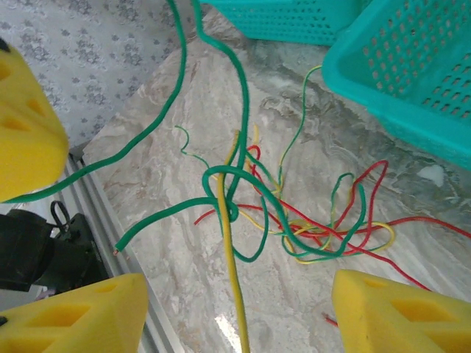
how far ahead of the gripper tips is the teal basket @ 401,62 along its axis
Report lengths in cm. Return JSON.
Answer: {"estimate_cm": 22}
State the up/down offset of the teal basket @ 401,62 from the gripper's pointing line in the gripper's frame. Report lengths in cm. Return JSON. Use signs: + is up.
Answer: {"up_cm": 6}
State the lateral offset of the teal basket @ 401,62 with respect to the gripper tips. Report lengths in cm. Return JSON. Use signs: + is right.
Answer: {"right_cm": 16}
